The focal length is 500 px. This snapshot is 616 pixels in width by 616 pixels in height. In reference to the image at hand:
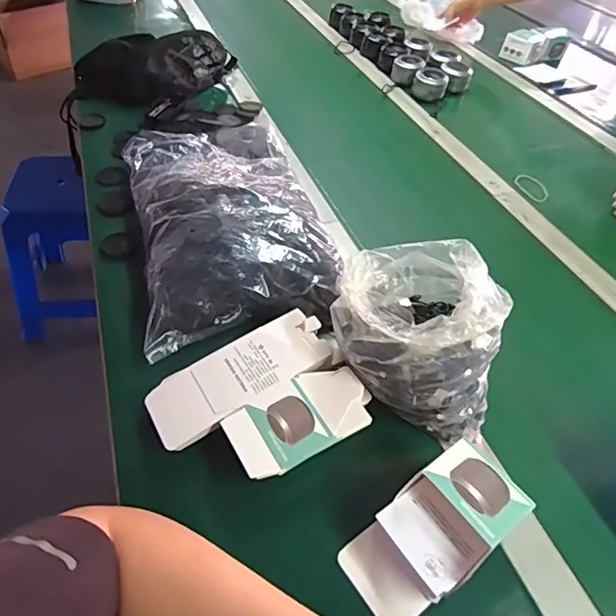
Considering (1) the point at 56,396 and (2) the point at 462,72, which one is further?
(1) the point at 56,396

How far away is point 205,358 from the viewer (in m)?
0.570

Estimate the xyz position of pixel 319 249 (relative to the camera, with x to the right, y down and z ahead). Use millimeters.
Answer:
(12, -80, 673)

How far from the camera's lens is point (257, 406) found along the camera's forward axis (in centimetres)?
52.7

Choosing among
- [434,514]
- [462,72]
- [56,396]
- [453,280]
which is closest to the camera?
[434,514]

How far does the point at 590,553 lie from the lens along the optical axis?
21.91 inches

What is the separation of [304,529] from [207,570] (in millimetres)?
166

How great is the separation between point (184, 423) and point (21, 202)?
3.437ft

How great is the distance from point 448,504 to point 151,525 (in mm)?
262

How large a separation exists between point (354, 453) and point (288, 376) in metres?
0.106

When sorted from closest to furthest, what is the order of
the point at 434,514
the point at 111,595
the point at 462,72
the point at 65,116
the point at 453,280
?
1. the point at 111,595
2. the point at 434,514
3. the point at 453,280
4. the point at 65,116
5. the point at 462,72

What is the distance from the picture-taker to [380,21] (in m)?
1.390

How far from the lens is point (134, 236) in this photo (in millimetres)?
739

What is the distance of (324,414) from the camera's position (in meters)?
0.526

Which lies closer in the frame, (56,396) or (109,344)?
(109,344)

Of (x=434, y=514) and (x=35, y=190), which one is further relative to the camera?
(x=35, y=190)

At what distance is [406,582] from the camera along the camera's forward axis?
49.2cm

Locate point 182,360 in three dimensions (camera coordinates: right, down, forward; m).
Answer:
(-0.155, 0.062, 0.600)

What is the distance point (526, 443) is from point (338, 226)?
1.297 ft

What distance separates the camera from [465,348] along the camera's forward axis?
20.81 inches

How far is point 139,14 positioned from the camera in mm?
1413

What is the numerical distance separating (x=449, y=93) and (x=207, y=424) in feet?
3.443

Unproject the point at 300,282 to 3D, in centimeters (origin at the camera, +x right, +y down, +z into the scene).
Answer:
(-1.2, -3.4, 64.0)
